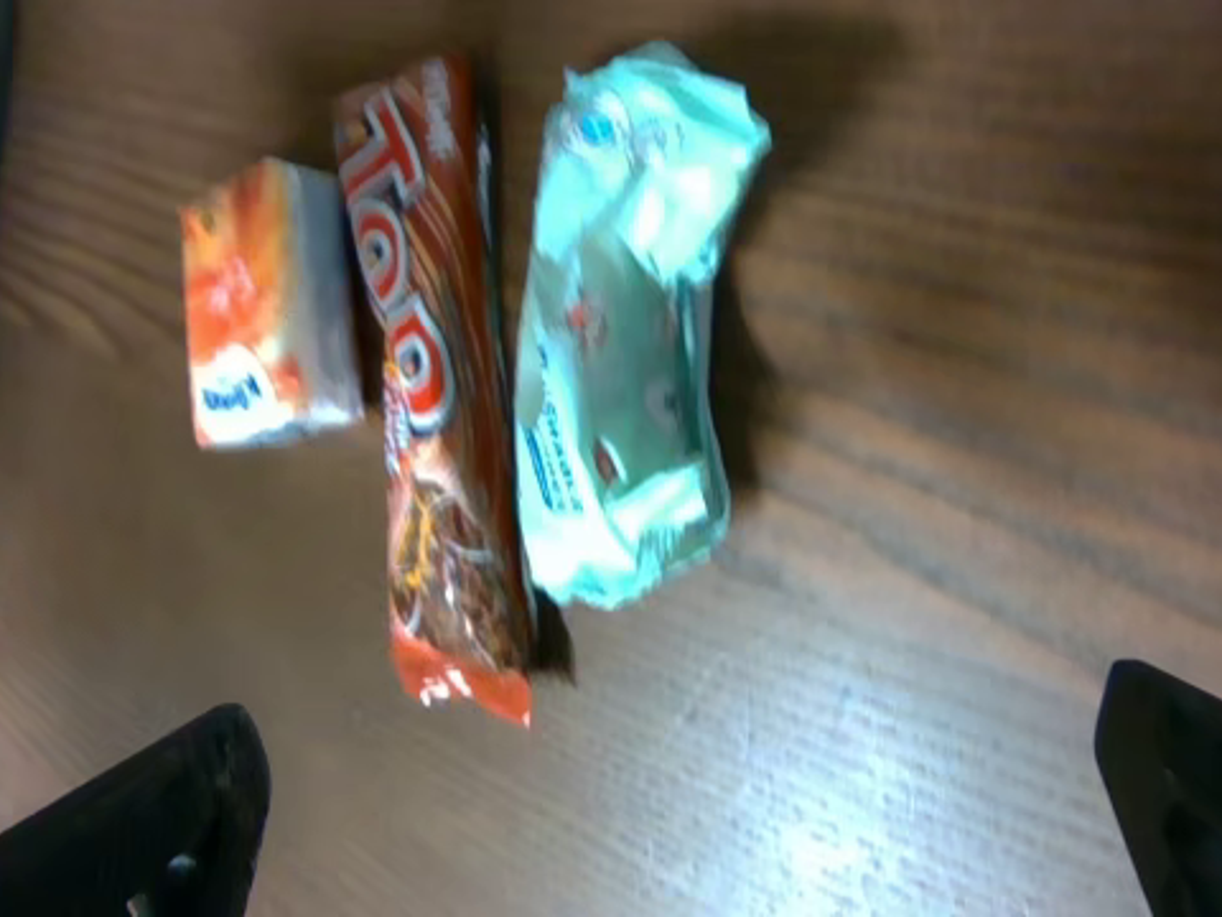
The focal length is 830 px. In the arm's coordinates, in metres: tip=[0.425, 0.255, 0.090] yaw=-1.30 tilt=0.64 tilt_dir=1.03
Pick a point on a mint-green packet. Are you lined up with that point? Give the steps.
Mint-green packet: at (655, 131)
Spot straight below the gripper: (862, 624)
Gap right in the picture ~ -0.026 m
Gap up in the picture ~ 0.096 m
Picture right, in the arm's axes = (cos(yaw), sin(yaw)) = (cos(-1.30), sin(-1.30)) = (0.267, -0.964)
Picture up, in the arm's axes = (-sin(yaw), cos(yaw)) = (0.964, 0.267)
Move = gap right * picture right + gap up * picture up = -0.026 * (0.267, -0.964) + 0.096 * (0.964, 0.267) = (0.086, 0.051) m
New position = tip + move = (0.425, 0.255) + (0.086, 0.051) = (0.511, 0.306) m
Distance to move = sqrt(0.086**2 + 0.051**2) = 0.100 m
Lined up (within 0.02 m)? 0.100 >= 0.02, so no
